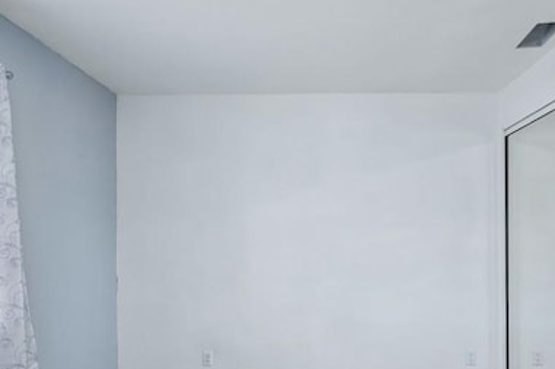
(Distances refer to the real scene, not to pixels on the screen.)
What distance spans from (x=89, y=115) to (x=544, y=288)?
12.2 feet

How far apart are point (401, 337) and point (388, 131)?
175 cm

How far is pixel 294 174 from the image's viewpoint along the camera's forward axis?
3649 millimetres

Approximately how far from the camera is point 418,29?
8.35 feet

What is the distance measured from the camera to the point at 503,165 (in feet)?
11.2

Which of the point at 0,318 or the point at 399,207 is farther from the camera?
the point at 399,207

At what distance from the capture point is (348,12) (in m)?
2.37

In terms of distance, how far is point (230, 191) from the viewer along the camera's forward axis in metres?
3.69

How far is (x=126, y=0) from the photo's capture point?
2.36 metres

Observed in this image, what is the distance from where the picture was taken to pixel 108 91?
148 inches

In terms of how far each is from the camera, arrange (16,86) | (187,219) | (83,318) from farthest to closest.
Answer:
(187,219) > (83,318) > (16,86)

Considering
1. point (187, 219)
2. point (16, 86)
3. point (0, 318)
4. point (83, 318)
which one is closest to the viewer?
point (0, 318)

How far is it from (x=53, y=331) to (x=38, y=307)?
0.23 m

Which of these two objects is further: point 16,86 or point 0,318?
point 16,86

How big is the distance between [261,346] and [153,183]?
5.48 feet

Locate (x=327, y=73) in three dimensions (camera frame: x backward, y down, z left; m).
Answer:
(-3.25, -0.81, -0.38)

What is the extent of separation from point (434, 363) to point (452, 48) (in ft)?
8.01

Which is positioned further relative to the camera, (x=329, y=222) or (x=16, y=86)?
(x=329, y=222)

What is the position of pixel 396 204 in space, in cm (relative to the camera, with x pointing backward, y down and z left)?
(-352, 18, -102)

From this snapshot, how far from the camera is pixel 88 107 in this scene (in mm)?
3405

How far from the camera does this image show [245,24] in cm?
255

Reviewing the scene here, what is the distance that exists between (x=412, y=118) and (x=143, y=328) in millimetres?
2912

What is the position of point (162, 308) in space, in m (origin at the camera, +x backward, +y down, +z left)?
(-3.61, 1.07, 0.97)
